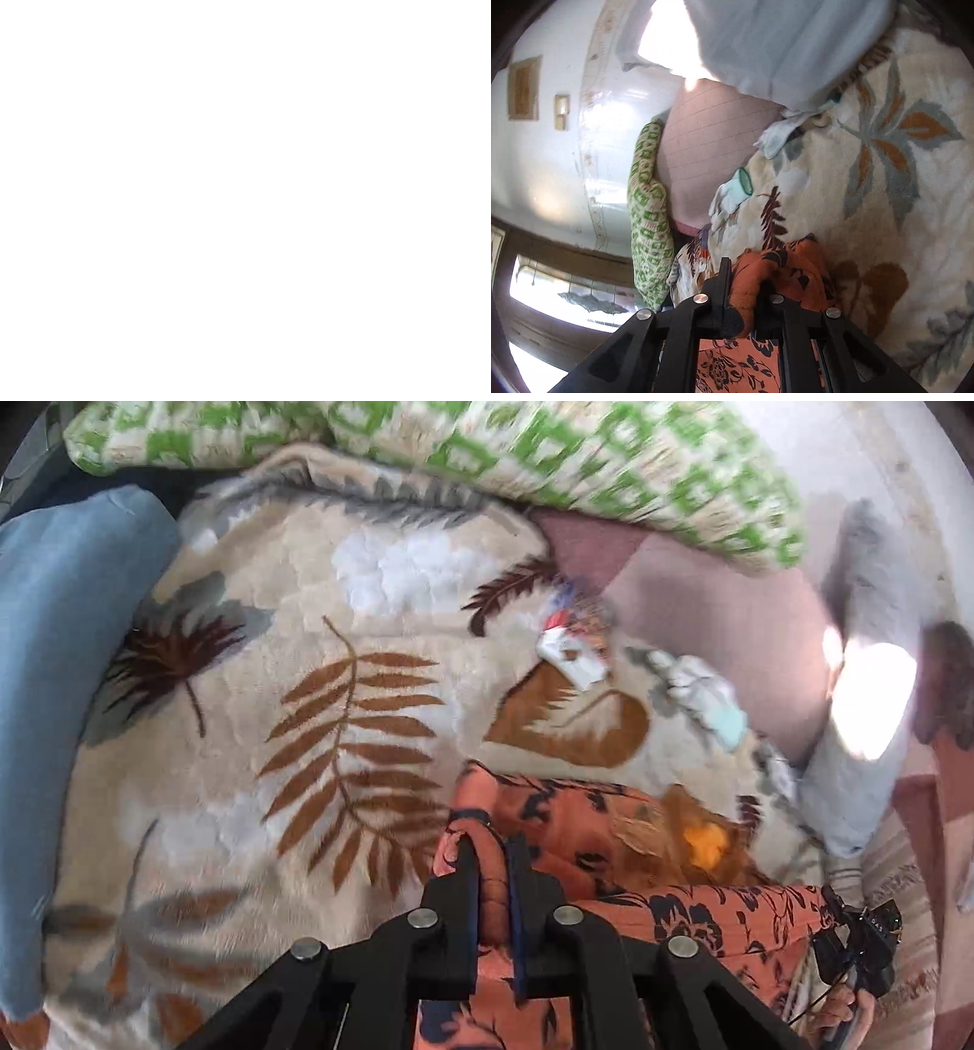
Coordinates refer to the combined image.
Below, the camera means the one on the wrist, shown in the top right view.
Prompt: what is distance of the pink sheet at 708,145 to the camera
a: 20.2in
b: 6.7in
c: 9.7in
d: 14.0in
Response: d

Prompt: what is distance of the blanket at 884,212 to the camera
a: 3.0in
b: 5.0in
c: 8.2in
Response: b

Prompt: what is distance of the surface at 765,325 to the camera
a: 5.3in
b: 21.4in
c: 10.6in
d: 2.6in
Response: d

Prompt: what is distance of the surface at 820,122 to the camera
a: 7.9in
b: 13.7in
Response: a

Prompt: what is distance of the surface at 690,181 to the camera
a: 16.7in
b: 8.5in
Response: a

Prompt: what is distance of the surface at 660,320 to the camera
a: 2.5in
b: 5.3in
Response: a

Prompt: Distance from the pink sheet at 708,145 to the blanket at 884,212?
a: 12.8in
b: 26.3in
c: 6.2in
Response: a

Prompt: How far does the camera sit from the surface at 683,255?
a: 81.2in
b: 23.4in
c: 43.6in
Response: b

